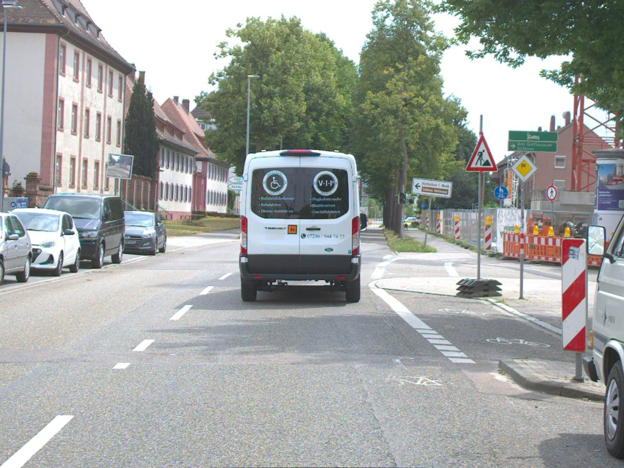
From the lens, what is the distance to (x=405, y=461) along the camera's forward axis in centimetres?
828

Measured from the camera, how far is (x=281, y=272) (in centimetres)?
2106

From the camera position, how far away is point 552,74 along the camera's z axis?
22043mm

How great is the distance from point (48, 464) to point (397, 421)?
2.92 metres

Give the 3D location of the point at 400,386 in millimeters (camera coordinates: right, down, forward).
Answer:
(782, 1338, 11795)

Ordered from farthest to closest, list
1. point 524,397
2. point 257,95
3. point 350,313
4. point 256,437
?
1. point 257,95
2. point 350,313
3. point 524,397
4. point 256,437

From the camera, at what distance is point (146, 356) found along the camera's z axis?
45.8ft

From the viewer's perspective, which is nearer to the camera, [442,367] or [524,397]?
[524,397]

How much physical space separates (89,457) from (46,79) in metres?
72.2

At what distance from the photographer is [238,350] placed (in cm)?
1462

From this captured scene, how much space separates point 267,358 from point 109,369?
6.01 feet

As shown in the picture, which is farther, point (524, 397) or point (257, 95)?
point (257, 95)

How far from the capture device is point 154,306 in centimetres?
2122

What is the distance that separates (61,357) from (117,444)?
16.4 feet

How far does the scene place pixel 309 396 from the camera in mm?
11067

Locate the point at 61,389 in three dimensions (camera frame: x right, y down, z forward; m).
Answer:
(-2.13, 1.31, 11.36)

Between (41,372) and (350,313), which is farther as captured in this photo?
(350,313)

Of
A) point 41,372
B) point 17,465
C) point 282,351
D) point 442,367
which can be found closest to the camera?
point 17,465

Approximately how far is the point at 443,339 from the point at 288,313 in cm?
383

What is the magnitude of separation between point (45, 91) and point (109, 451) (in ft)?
236

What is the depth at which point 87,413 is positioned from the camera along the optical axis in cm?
989

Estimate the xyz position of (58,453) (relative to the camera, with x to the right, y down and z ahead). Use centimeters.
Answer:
(-160, 137, 843)

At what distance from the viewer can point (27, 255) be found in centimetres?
2586
